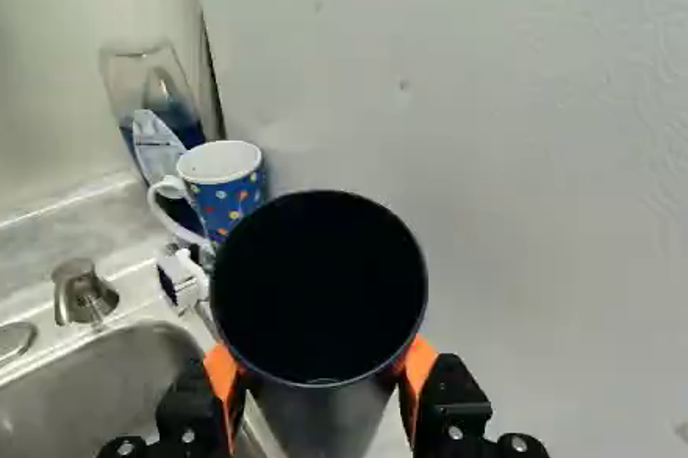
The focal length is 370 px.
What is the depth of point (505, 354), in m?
0.24
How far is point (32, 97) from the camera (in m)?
0.38
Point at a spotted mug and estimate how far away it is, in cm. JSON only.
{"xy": [221, 189], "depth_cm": 36.7}
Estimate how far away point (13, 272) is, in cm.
43.8
